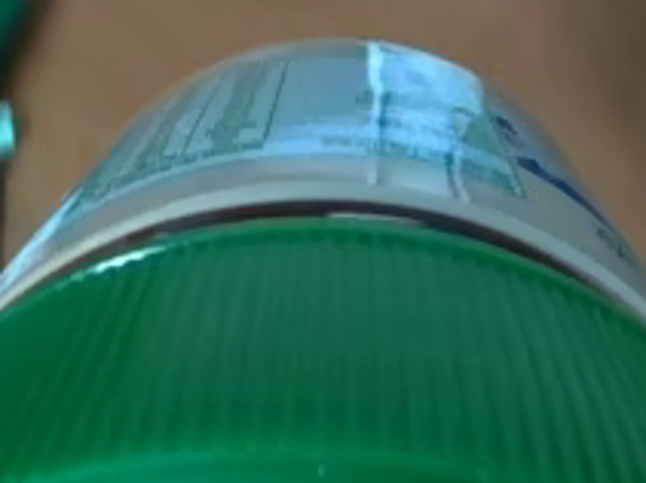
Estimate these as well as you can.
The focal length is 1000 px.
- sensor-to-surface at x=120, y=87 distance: 415 mm
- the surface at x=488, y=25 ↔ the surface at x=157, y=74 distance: 140 mm
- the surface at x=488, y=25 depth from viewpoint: 408 mm
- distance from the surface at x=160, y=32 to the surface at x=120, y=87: 29 mm
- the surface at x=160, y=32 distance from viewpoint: 418 mm
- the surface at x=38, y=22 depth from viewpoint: 422 mm
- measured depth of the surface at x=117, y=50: 418 mm
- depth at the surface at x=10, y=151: 413 mm
